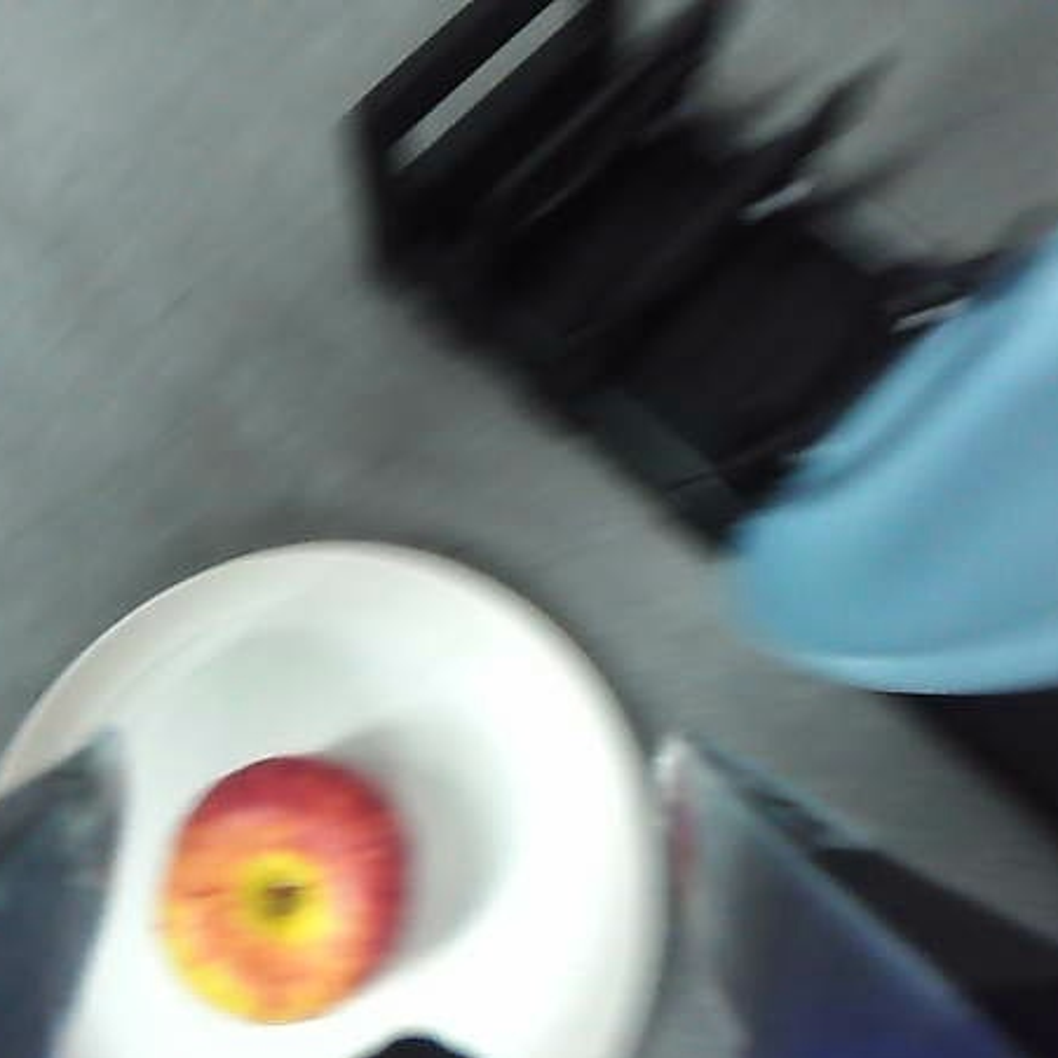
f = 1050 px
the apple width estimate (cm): 5.9
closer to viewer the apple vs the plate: apple
